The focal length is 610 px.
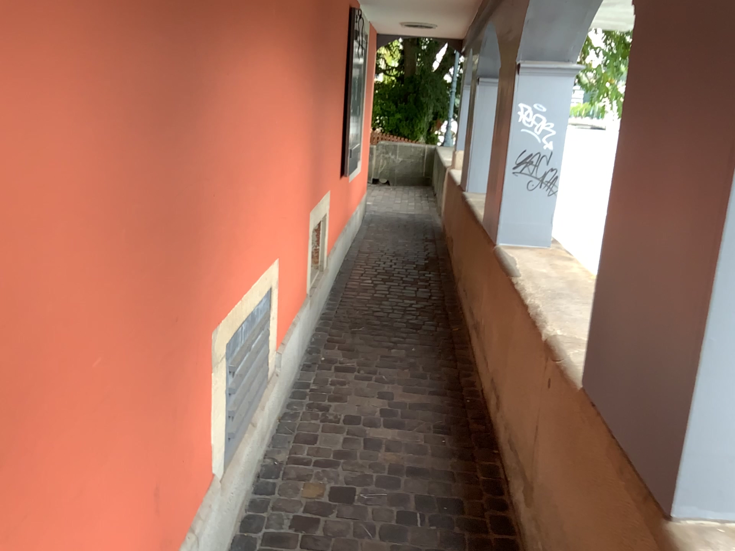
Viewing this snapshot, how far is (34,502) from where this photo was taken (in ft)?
2.85

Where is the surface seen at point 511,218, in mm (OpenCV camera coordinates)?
(793, -306, 3244)

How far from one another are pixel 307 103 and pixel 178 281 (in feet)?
6.26

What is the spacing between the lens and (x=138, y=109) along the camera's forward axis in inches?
43.6

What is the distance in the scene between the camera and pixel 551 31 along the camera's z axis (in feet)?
9.45

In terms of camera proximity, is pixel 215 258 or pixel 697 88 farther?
pixel 215 258

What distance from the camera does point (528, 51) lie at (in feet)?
9.88

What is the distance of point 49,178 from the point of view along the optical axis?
839 mm

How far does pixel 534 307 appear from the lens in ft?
7.59

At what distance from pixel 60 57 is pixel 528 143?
266cm

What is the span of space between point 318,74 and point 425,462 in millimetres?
2114

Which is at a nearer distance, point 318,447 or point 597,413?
point 597,413

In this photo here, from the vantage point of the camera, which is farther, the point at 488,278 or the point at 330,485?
the point at 488,278

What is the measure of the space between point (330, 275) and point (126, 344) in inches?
150

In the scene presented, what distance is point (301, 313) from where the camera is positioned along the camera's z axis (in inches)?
149

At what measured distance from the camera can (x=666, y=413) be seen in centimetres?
112

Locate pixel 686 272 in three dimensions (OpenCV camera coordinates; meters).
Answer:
(0.56, -0.01, 1.06)

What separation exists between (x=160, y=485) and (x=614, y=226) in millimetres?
1203

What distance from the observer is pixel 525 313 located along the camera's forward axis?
2.32m

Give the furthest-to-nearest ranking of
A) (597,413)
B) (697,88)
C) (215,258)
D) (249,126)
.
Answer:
(249,126) > (215,258) > (597,413) > (697,88)

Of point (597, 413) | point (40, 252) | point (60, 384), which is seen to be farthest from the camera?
point (597, 413)

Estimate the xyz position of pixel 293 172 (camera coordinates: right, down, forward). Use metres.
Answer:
(-0.32, -0.48, 2.84)

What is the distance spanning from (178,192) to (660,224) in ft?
3.29
